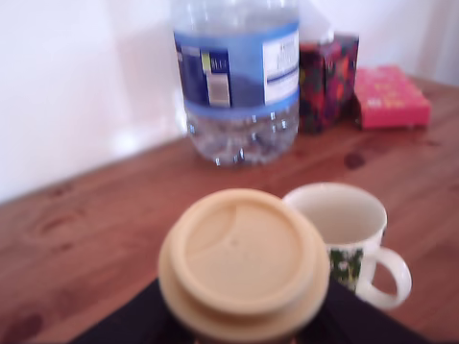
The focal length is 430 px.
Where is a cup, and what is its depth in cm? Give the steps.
Location: (348, 214)
Opposite edges: (320, 183), (397, 305)
Apparent span = √((397 − 320)² + (305 − 183)²) = 144 px
Actual span ≈ 11.2 cm
Distance from the camera = focal length × actual span ÷ apparent span = 430 × 11.2 ÷ 144 = 33.4 cm
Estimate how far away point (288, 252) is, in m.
0.086
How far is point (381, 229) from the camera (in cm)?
30.8
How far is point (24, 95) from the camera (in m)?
0.498
